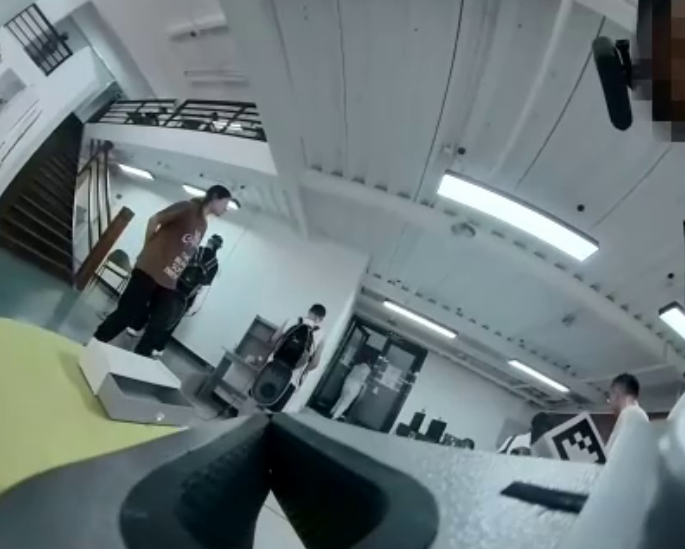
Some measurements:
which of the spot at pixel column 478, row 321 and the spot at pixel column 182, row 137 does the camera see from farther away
The spot at pixel column 478, row 321
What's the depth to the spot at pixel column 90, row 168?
About 9.7 ft
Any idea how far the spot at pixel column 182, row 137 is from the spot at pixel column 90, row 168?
About 6.3 ft
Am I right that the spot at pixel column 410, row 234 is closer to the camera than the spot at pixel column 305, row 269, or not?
Yes
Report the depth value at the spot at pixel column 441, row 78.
About 5.0 ft
